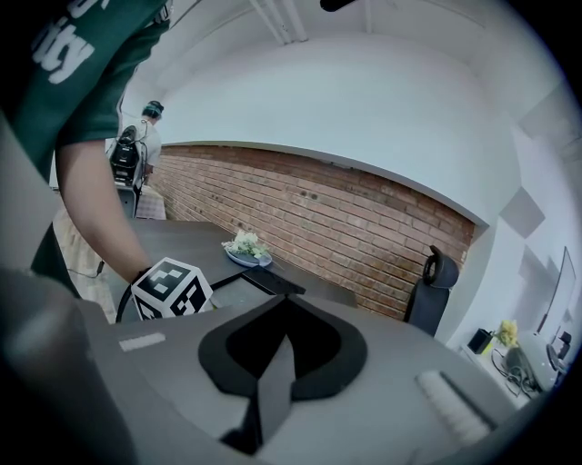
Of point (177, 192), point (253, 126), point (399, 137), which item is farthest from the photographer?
point (177, 192)

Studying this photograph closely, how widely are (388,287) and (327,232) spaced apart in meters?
0.51

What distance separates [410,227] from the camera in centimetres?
65.0

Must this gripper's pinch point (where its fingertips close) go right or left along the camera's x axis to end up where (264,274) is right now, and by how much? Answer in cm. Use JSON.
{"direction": "left", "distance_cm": 8.1}

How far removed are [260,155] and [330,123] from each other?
1.847 ft

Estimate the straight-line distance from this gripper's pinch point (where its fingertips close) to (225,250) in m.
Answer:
0.64

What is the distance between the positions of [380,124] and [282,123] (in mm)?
603

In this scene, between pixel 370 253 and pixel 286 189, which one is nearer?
pixel 370 253

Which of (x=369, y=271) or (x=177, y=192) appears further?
(x=177, y=192)

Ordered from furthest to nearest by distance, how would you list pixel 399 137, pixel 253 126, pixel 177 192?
pixel 177 192, pixel 253 126, pixel 399 137

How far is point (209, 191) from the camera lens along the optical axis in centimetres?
118.3

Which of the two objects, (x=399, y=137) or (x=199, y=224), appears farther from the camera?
(x=199, y=224)

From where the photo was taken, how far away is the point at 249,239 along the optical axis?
745 mm

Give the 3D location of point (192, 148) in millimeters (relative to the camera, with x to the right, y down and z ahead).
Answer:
(-1179, -982, 1340)

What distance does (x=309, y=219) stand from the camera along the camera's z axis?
85.8 cm

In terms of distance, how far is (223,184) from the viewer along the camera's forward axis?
1121 millimetres

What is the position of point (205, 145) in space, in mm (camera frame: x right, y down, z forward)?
(-922, -914, 1245)

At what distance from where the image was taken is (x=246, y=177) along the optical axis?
1.03m

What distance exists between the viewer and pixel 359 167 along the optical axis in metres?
0.68

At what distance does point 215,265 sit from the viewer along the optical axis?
0.53m

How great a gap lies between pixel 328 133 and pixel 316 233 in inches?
23.67

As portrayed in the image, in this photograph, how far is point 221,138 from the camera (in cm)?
97.1

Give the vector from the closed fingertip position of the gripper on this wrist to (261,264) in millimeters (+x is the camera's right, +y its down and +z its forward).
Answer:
(-133, 131, 575)

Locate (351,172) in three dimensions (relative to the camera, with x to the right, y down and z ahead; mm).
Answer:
(382, -347, 767)

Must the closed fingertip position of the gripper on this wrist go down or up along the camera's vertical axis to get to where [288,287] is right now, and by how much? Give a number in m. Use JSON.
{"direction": "down", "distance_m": 0.142}

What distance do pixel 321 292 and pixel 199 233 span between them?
2.596 feet

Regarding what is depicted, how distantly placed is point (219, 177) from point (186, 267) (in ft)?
4.04
